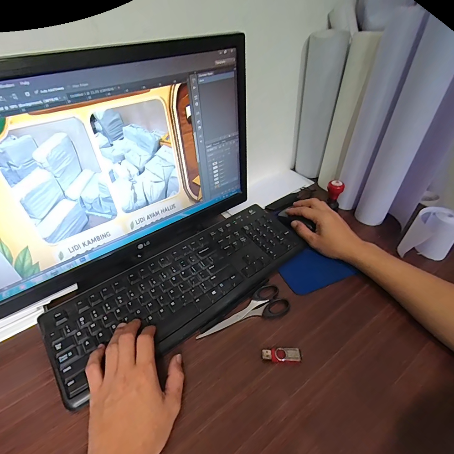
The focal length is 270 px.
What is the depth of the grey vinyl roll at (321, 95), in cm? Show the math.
Edge pixels: (331, 29), (309, 179)
Actual size ≈ 36.3 cm
Apparent size = sqrt((331 - 309)^2 + (179 - 29)^2) = 152 px
Depth = focal length * actual size / apparent size = 270 * 36.3 / 152 = 64.5 cm
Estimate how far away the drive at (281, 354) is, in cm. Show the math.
Edge pixels: (261, 354), (301, 355)
Actual size ≈ 5.6 cm
Apparent size = sqrt((301 - 261)^2 + (355 - 354)^2) = 40 px
Depth = focal length * actual size / apparent size = 270 * 5.6 / 40 = 37.8 cm
